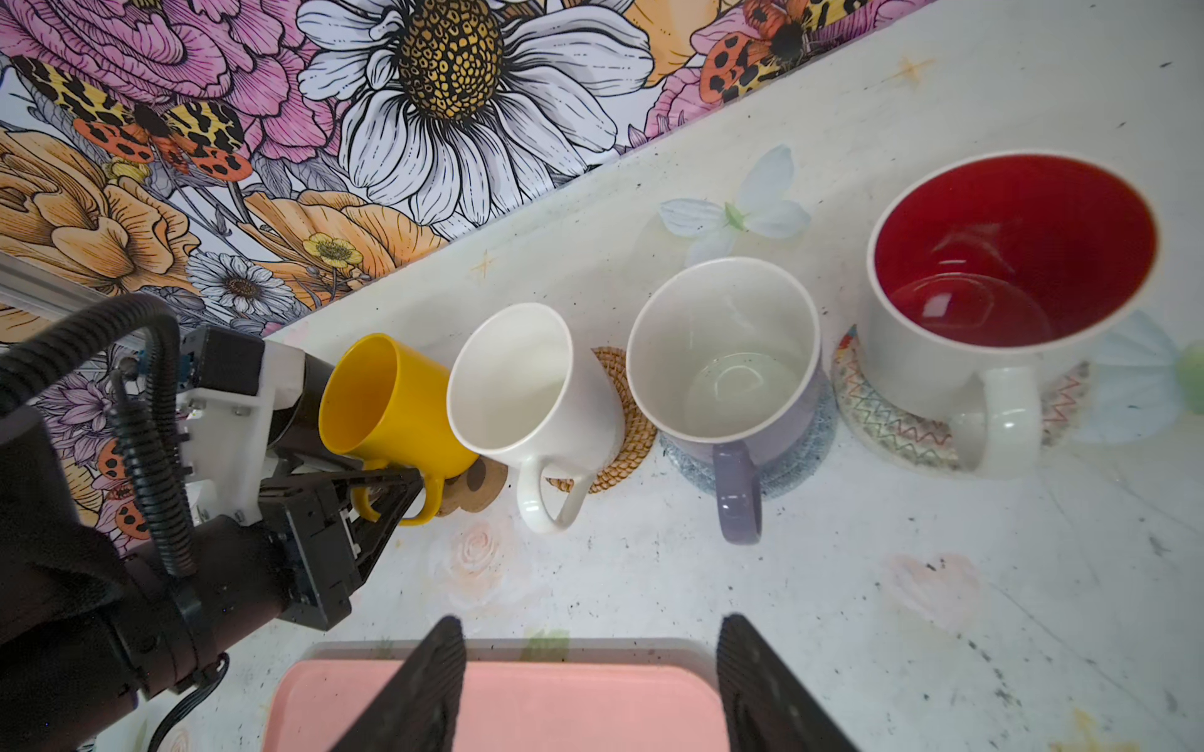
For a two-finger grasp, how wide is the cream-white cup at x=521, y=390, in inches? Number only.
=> 3.0
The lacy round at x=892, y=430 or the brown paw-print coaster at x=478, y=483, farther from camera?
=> brown paw-print coaster
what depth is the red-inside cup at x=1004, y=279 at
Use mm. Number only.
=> 201
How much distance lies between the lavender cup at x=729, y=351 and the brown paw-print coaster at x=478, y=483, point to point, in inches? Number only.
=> 8.3
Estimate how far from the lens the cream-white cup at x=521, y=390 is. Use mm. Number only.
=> 275
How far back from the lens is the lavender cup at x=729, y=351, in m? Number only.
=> 0.268
